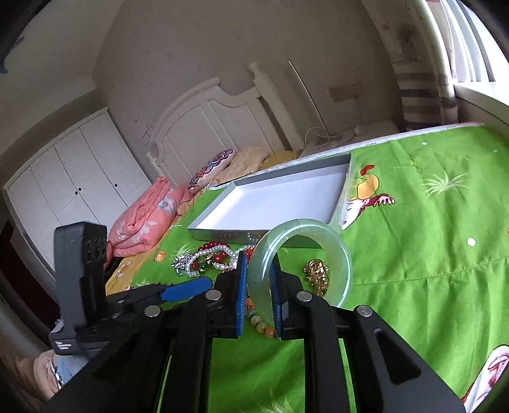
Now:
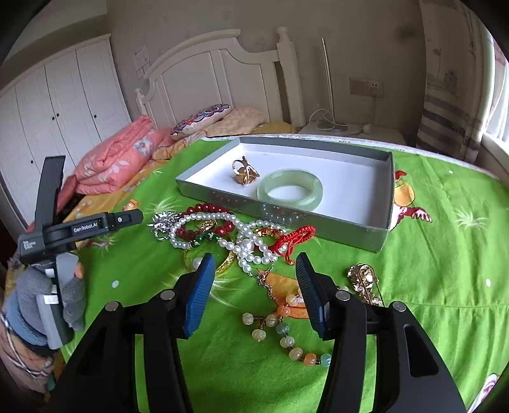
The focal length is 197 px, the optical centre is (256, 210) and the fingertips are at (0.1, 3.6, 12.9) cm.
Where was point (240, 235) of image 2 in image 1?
[231, 258]
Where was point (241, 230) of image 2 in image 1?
[229, 254]
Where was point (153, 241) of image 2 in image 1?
[176, 276]
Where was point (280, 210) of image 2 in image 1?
[258, 234]
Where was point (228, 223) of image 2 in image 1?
[222, 252]
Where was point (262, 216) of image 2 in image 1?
[247, 242]
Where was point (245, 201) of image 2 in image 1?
[235, 234]
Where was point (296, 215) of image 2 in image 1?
[265, 235]
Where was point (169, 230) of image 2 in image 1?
[186, 266]
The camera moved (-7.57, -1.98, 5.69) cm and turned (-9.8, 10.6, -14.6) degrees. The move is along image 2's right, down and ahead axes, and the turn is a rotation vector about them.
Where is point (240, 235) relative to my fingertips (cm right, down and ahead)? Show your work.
Same point in image 1: (231, 258)
Lens distortion: small
With the camera's turn undone = (231, 258) rotated by (9.8, -10.6, 14.6) degrees = (187, 212)
Disparity in x = 187 - 240 = -53 px
Pixels from centre = 187 - 256 = -69 px
Depth = (focal length * move right - pixels from centre * move ahead) / disparity = (197 * (-7.57) - (-69) * 5.69) / (-53) = (-1491.29 - (-392.61)) / (-53) = -1098.68 / (-53) = 20.7 cm
Right of the camera = (x - centre x) * depth / focal length = (240 - 256) * 20.7 / 197 = -1.7 cm
Down from the camera = (y - centre y) * depth / focal length = (235 - 210) * 20.7 / 197 = 2.6 cm
Offset = (right, down, depth) - fingertips = (-1.7, 2.6, 20.7) - (0.1, 3.6, 12.9) = (-1.8, -1.0, 7.8) cm
Between the fingers? no
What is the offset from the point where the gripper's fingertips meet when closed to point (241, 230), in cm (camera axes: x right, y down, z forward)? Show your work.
Same point in image 1: (229, 254)
Lens distortion: small
With the camera's turn undone = (229, 254) rotated by (9.8, -10.6, 14.6) degrees = (185, 208)
Disparity in x = 185 - 241 = -56 px
Pixels from centre = 185 - 256 = -71 px
Depth = (focal length * move right - pixels from centre * move ahead) / disparity = (197 * (-7.57) - (-71) * 5.69) / (-56) = (-1491.29 - (-403.99)) / (-56) = -1087.3 / (-56) = 19.4 cm
Right of the camera = (x - centre x) * depth / focal length = (241 - 256) * 19.4 / 197 = -1.5 cm
Down from the camera = (y - centre y) * depth / focal length = (230 - 210) * 19.4 / 197 = 2.0 cm
Offset = (right, down, depth) - fingertips = (-1.5, 2.0, 19.4) - (0.1, 3.6, 12.9) = (-1.6, -1.6, 6.5) cm
Between the fingers? no
